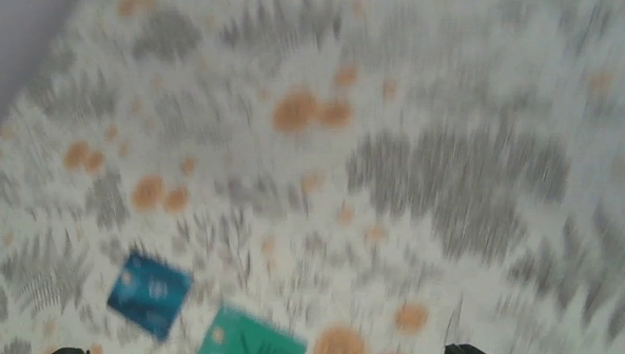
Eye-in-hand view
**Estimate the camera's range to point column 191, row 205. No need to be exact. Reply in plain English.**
Point column 191, row 205 is at a depth of 42 centimetres.

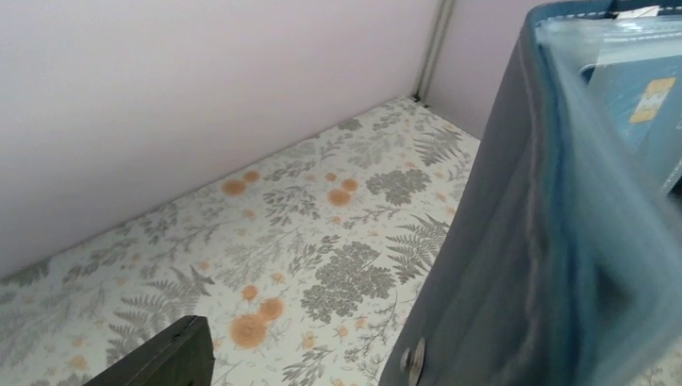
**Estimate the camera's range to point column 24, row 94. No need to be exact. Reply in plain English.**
Point column 24, row 94 is at a depth of 42 centimetres.

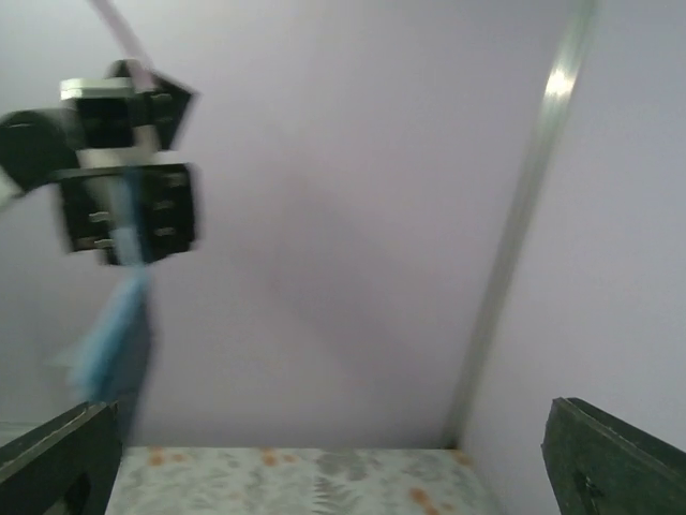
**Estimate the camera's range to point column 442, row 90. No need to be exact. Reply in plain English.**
Point column 442, row 90 is at a depth of 77 centimetres.

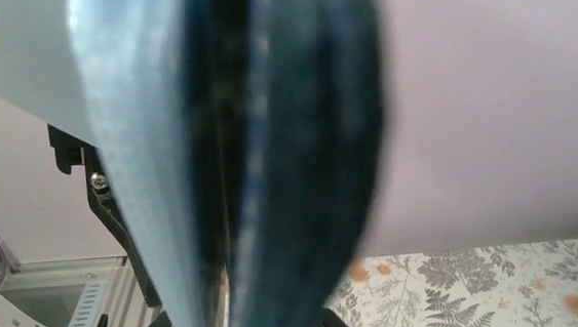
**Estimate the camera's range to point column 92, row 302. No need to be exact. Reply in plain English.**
Point column 92, row 302 is at a depth of 66 centimetres.

